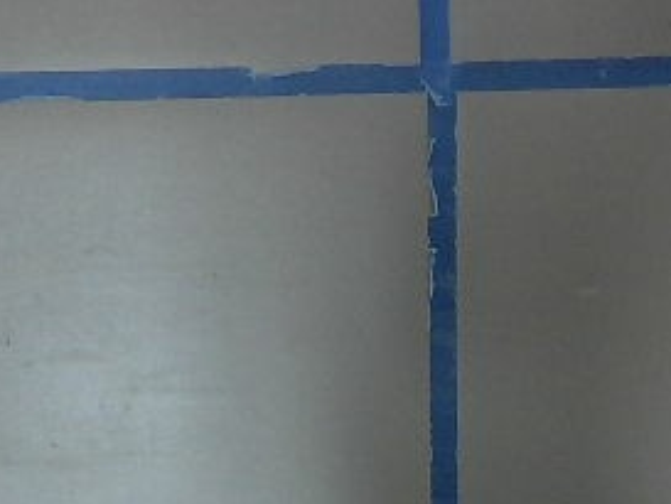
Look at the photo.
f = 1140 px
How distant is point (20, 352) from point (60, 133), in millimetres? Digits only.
77
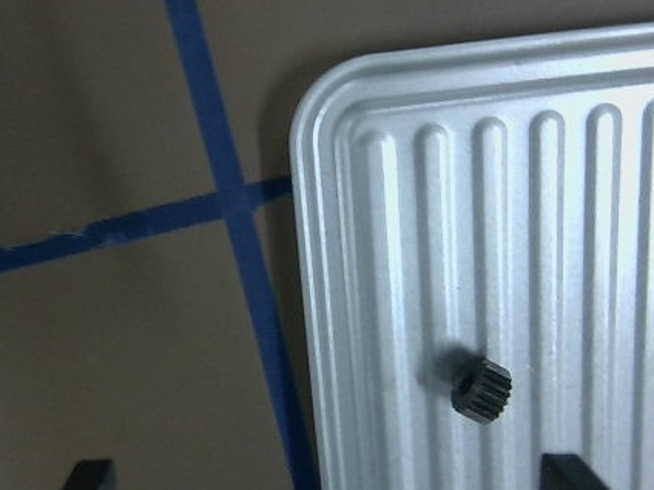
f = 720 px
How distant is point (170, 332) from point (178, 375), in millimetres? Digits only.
17
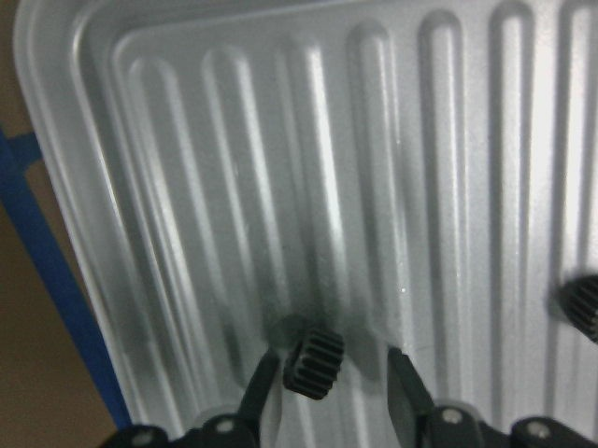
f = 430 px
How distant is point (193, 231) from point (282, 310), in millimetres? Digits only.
40
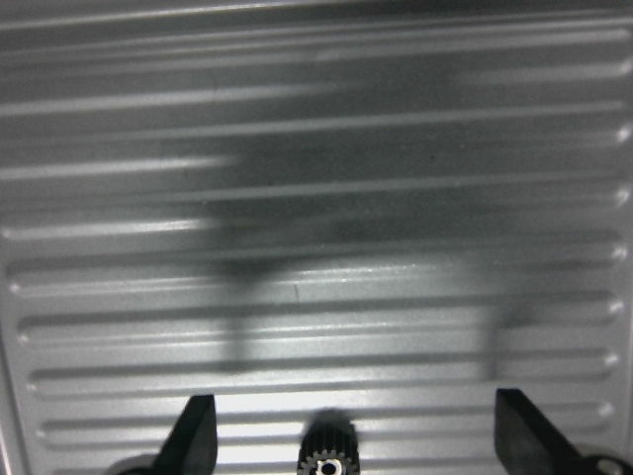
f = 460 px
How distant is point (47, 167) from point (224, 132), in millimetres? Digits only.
60
